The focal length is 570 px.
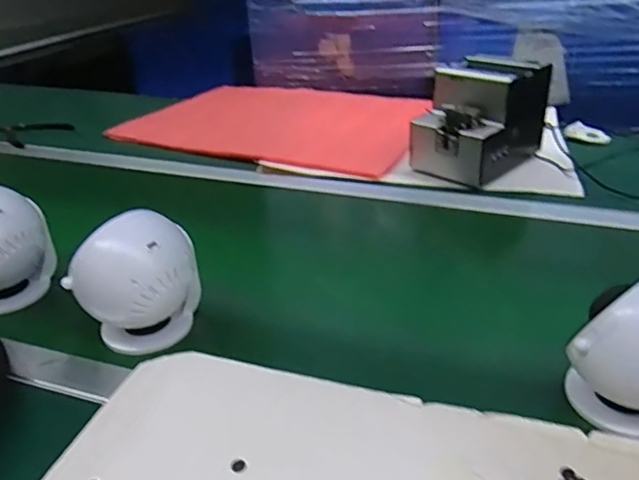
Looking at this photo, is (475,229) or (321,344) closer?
(475,229)

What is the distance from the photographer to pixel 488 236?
135.3 centimetres

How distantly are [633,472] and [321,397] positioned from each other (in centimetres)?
22.7

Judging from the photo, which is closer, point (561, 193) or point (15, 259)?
point (15, 259)

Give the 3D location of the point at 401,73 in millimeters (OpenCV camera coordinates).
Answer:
(173, -352, 1206)

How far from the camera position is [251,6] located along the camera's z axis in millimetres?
1220

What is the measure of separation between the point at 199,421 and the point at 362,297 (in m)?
1.040

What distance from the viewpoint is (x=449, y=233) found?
1373mm

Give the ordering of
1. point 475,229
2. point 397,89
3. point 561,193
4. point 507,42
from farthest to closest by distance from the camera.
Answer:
point 475,229
point 397,89
point 507,42
point 561,193

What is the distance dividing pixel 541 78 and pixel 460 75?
0.400ft

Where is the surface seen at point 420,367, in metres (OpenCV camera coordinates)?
(0.258, 0.326, 1.458)

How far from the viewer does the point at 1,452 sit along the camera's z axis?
42.7 cm

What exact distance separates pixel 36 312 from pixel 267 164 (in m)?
0.426

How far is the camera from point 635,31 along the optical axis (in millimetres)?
1018

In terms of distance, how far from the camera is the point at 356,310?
4.815 ft

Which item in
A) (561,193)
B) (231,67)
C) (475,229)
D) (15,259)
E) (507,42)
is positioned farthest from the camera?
(231,67)

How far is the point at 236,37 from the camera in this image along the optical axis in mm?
2320

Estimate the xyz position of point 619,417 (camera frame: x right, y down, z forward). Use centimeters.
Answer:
(23.7, 14.0, 45.0)

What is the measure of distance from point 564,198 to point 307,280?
77.9 centimetres

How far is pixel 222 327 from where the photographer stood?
146.3cm

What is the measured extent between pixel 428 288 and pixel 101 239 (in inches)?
41.01

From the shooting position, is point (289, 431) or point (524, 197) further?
point (524, 197)

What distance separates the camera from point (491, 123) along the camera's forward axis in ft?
2.659
